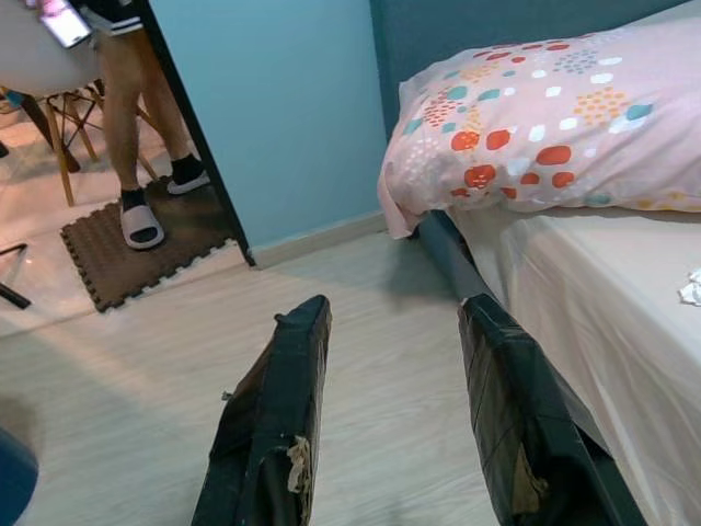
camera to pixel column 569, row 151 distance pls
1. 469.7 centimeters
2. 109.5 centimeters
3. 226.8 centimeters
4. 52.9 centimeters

4

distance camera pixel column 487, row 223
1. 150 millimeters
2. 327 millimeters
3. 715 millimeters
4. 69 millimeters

3

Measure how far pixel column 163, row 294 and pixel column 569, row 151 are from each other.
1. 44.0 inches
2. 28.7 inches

1

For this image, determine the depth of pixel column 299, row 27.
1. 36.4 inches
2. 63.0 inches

1

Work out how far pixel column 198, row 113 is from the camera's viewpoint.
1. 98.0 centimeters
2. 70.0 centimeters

1

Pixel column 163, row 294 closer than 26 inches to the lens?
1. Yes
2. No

2

